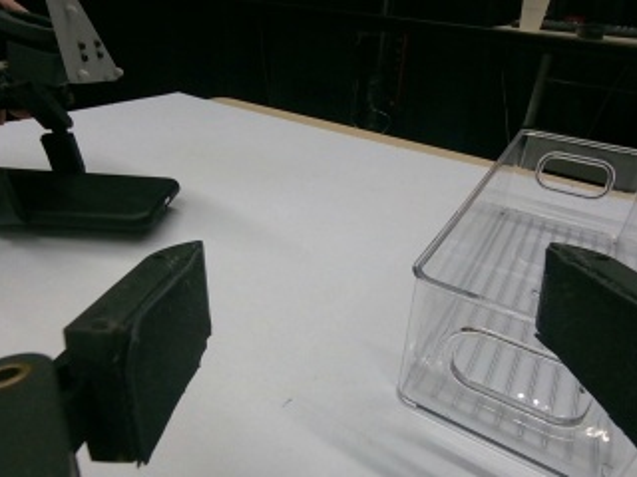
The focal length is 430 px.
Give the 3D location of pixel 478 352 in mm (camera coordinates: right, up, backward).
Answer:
(64, -46, -171)

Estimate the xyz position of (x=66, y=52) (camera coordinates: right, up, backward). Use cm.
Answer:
(-15.1, 11.2, -26.5)

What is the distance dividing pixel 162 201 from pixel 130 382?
11.02 inches

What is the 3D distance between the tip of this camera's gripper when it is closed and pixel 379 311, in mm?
156

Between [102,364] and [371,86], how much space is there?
2.16m

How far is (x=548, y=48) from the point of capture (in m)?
1.00

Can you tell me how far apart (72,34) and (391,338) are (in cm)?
26.3

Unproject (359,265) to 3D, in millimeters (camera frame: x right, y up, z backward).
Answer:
(29, -19, -304)

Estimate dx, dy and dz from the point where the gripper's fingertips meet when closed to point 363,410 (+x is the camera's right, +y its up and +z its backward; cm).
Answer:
(0.7, -7.4, -8.8)

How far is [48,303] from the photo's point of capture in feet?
0.85

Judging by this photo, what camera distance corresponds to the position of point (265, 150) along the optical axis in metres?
0.50

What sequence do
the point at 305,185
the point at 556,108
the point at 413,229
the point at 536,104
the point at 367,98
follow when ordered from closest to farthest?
1. the point at 413,229
2. the point at 305,185
3. the point at 536,104
4. the point at 556,108
5. the point at 367,98

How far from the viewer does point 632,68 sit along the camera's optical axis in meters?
1.56

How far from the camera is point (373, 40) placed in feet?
6.72

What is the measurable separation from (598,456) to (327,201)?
0.914 feet

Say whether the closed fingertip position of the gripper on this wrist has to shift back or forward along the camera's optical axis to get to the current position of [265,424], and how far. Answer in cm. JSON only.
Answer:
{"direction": "forward", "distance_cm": 8.1}

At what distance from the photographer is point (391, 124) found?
2.22 meters

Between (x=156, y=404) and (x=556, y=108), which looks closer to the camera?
(x=156, y=404)

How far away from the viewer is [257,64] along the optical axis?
5.487 ft

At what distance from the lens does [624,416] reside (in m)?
0.07

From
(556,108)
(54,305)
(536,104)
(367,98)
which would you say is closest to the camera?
(54,305)

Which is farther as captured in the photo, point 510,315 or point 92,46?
point 92,46

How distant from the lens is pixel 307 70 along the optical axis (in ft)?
5.63

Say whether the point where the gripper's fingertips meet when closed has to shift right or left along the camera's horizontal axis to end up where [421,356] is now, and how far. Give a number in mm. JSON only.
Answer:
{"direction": "right", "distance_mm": 30}

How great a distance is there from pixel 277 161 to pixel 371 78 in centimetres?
175.4

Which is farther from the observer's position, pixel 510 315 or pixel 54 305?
pixel 54 305

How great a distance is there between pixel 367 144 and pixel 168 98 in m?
0.35
